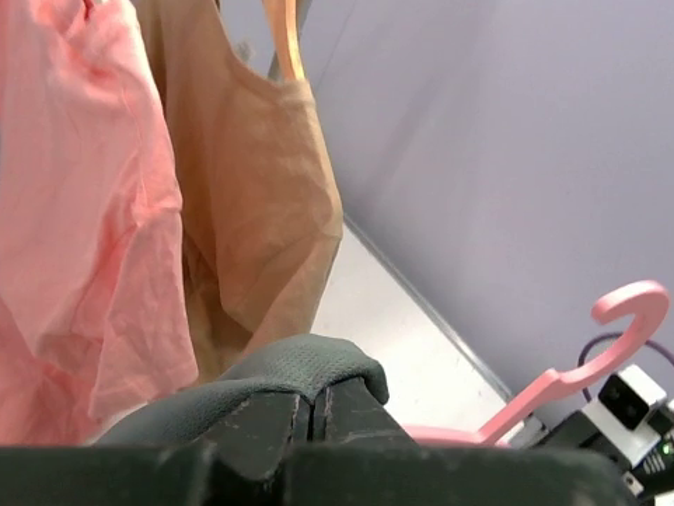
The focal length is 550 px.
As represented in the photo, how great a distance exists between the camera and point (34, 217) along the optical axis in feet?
1.668

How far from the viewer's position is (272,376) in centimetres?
11.2

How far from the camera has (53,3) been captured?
0.428 meters

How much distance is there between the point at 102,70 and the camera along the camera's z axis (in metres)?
0.365

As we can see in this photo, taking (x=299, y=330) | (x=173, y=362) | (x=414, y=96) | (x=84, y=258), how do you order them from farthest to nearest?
(x=414, y=96)
(x=299, y=330)
(x=173, y=362)
(x=84, y=258)

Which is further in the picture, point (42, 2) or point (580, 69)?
point (580, 69)

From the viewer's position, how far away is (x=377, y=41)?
0.967m

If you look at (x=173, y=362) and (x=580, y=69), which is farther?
(x=580, y=69)

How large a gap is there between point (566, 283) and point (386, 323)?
0.286m

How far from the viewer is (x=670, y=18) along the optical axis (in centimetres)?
67.6

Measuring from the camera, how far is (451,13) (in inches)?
34.11

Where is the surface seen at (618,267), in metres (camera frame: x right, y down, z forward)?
(0.404, 0.020, 0.780)

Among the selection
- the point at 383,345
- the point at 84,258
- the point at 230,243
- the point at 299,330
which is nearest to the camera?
the point at 84,258

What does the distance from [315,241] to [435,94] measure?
508mm

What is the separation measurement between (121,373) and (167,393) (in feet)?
0.210

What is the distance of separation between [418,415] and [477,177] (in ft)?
1.284

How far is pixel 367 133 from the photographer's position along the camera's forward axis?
1026 millimetres

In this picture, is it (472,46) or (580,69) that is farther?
(472,46)

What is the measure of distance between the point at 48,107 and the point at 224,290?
28.6 centimetres

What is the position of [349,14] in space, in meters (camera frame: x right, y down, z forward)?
(0.023, -0.416, 0.991)

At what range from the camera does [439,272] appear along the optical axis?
98.7 centimetres

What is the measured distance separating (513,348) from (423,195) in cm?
30.5

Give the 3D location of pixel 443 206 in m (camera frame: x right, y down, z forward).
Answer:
(0.184, -0.078, 0.954)
